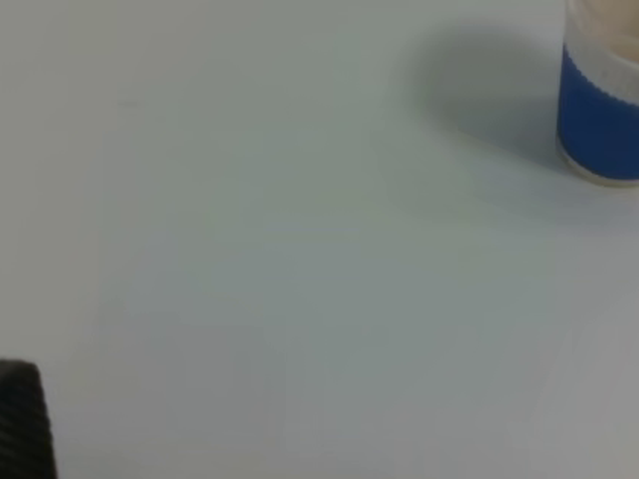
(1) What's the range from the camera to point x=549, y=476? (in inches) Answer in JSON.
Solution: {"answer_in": 12.5}
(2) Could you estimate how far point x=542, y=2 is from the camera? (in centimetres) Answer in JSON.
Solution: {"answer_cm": 45.7}
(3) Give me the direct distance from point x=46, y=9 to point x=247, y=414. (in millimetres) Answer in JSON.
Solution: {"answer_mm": 245}
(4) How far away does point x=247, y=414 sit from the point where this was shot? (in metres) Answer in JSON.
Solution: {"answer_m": 0.335}
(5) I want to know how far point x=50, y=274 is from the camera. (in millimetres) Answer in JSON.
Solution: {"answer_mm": 373}
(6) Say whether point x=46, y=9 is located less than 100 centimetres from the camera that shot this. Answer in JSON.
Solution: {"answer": true}
